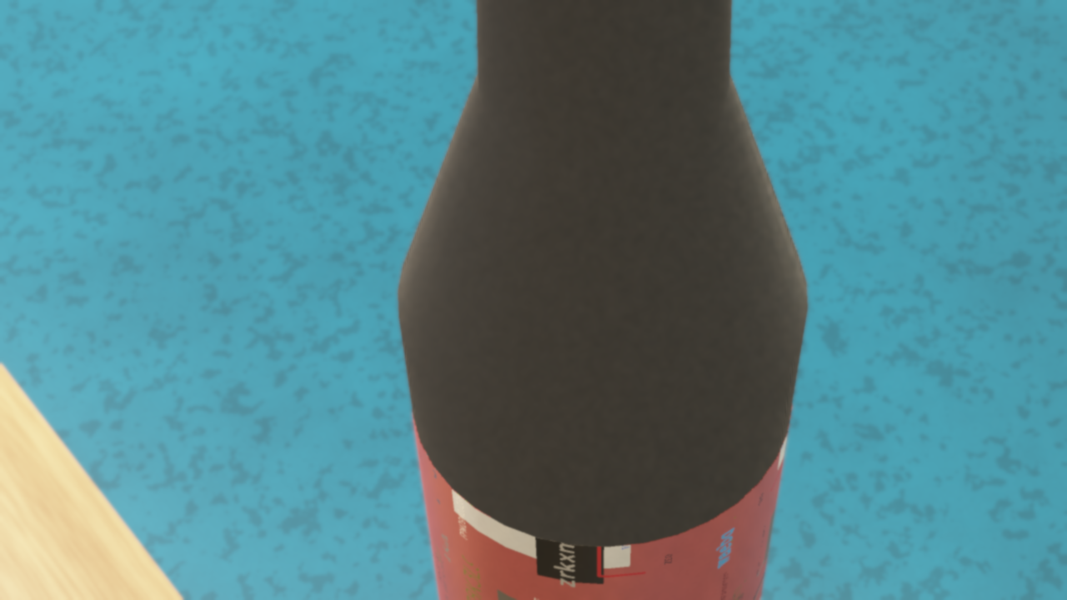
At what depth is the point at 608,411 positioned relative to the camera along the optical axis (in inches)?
7.60

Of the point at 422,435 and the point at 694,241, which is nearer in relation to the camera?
the point at 694,241

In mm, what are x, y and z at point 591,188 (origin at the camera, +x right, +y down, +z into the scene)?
(7, -13, 178)

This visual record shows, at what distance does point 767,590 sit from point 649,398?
16.0 centimetres

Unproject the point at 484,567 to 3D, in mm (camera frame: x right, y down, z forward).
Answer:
(-8, 42, 229)

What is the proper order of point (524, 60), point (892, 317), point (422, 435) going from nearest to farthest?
point (524, 60)
point (422, 435)
point (892, 317)

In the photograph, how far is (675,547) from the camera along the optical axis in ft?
0.710

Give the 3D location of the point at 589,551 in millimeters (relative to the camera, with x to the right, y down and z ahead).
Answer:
(8, 37, 214)

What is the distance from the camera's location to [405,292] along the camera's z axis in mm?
211

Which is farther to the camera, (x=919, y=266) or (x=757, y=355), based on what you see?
(x=919, y=266)

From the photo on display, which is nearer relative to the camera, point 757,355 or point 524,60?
point 524,60

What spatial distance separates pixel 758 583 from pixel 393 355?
16.1cm

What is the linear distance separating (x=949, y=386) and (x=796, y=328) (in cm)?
18.5

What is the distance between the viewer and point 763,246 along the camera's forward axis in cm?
19.5

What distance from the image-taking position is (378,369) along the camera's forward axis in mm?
386

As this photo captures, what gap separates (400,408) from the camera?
37.7 cm

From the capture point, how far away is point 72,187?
1.431 ft

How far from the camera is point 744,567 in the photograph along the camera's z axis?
9.31 inches

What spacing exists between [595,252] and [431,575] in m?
0.179

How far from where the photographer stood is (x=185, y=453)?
1.212 ft

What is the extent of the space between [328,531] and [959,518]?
0.150m

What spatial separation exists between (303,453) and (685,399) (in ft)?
0.631

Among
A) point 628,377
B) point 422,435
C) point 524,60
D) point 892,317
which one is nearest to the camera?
point 524,60
